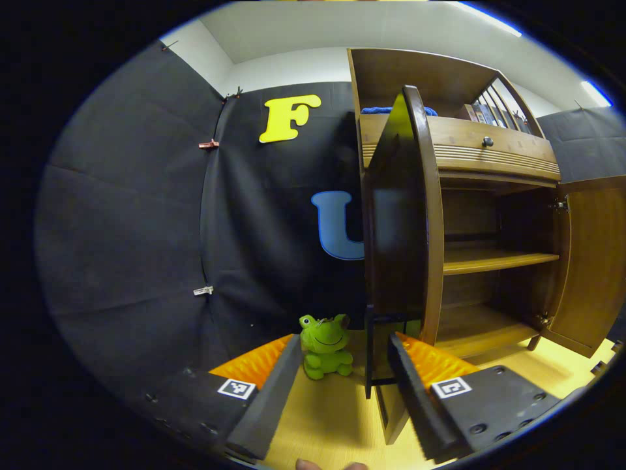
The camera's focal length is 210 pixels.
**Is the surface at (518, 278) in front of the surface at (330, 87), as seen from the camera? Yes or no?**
yes

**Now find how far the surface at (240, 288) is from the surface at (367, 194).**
~759 mm

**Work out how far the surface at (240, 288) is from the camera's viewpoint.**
~890 mm

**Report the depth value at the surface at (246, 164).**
~874 mm

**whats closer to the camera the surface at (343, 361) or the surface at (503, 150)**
the surface at (503, 150)

